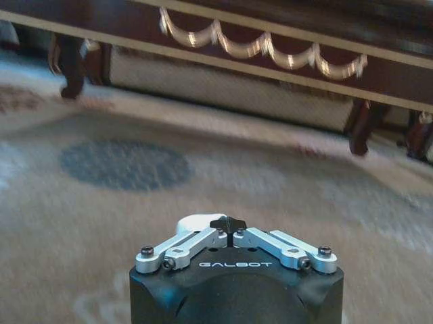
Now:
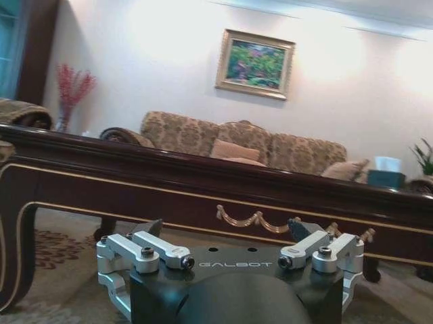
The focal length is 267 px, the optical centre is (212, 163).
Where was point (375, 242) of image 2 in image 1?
[364, 77]
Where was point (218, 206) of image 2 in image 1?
[161, 11]
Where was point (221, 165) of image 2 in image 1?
out of view
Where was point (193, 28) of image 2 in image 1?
out of view
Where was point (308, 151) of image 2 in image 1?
hidden
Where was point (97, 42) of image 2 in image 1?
out of view
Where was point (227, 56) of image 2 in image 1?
out of view
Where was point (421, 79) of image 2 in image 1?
out of view
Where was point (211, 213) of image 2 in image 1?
[152, 24]
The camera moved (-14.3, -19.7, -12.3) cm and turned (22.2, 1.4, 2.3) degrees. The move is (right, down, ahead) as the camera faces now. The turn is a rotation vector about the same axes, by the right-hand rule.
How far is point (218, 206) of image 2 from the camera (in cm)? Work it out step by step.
In image 1: (161, 11)
Lens distortion: small
With the camera's turn undone = (161, 11) rotated by (-22.2, -1.4, -2.3) degrees = (157, 130)
Disparity in y = 130 − 206 = -76 px
Pixels from centre = 130 − 163 = -33 px
Depth = (focal length × move down − pixels from centre × move ahead) ÷ disparity = (267 × (-19.7) − (-33) × (-12.3)) ÷ (-76) = (-5259.9 − 405.9) ÷ (-76) = -5665.8 ÷ (-76) = 74.5 cm
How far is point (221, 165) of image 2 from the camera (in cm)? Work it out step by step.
In image 1: out of view, so can't triangulate
Depth ≈ 70.4 cm
